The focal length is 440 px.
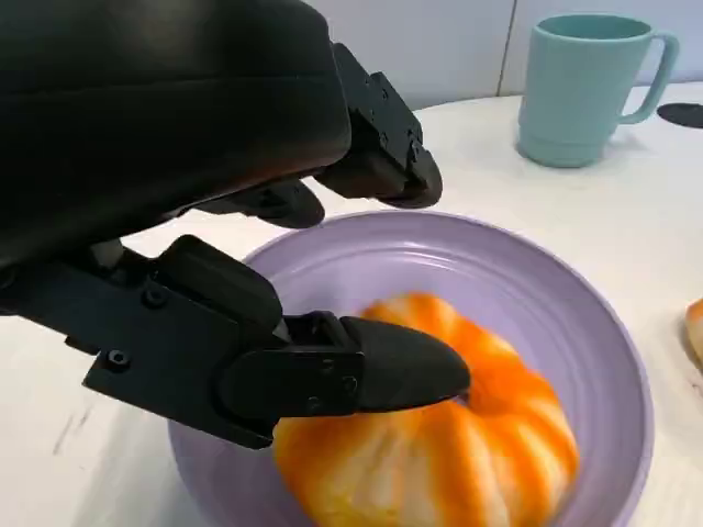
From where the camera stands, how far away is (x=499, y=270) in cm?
24.3

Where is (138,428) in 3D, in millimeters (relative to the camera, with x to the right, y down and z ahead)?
(-99, 75, 195)

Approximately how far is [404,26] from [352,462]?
394 millimetres

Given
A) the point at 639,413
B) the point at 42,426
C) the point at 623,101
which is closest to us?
the point at 639,413

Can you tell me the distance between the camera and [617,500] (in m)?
0.139

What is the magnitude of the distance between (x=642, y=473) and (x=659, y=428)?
50 millimetres

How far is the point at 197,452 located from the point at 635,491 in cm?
15.3

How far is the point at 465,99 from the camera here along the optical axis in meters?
0.462

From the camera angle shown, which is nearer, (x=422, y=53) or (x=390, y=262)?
(x=390, y=262)

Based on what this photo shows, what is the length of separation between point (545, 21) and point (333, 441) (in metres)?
0.337

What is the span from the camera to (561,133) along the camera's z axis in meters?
0.328

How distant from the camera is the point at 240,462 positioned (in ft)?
0.557

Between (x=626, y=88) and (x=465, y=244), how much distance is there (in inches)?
6.93

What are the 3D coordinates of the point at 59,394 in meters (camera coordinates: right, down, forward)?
(-0.145, 0.063, 0.209)

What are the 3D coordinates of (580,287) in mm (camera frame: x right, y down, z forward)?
(109, 11, 211)

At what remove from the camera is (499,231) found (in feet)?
0.797

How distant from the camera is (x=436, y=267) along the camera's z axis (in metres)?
0.254

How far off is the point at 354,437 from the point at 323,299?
111 mm

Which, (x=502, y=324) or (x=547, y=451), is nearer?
(x=547, y=451)

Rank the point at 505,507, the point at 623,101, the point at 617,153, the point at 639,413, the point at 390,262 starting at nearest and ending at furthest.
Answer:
the point at 505,507
the point at 639,413
the point at 390,262
the point at 623,101
the point at 617,153

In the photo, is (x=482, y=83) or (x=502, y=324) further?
(x=482, y=83)

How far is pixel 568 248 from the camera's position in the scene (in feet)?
0.894

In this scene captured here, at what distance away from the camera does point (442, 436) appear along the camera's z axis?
0.135 metres
